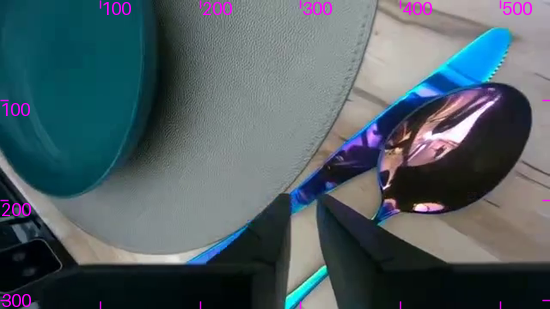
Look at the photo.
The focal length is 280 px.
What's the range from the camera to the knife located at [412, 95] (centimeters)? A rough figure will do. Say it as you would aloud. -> twelve centimetres
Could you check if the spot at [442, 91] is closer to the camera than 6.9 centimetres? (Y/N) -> N
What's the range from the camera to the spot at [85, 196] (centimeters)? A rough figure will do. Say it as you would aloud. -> twenty-four centimetres
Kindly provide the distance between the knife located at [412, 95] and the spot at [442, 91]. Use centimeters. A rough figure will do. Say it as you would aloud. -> one centimetre
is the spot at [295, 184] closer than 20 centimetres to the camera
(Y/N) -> Y
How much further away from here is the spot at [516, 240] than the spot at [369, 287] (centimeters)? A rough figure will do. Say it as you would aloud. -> five centimetres
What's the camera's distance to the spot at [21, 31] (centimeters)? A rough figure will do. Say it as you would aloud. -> twenty-three centimetres
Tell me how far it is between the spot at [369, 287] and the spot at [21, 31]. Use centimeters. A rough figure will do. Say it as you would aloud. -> thirty-two centimetres
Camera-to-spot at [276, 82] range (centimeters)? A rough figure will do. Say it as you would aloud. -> fifteen centimetres
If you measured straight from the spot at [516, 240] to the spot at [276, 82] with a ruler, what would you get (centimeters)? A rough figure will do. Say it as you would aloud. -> thirteen centimetres
